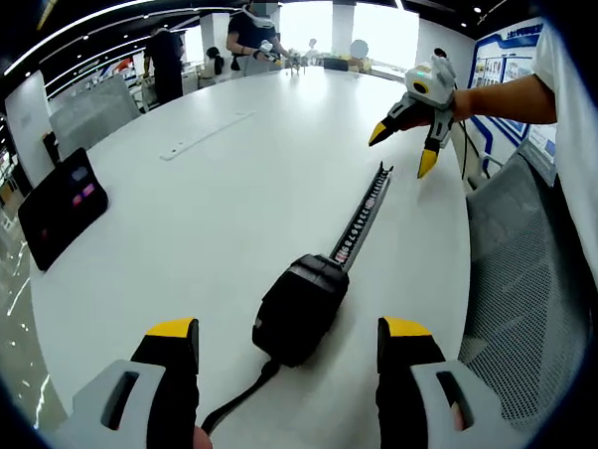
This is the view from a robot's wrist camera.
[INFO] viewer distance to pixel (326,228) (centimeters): 26.7
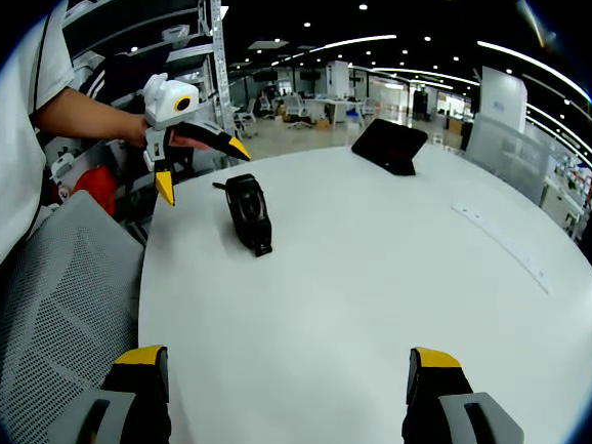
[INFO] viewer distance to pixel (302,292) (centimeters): 23.3
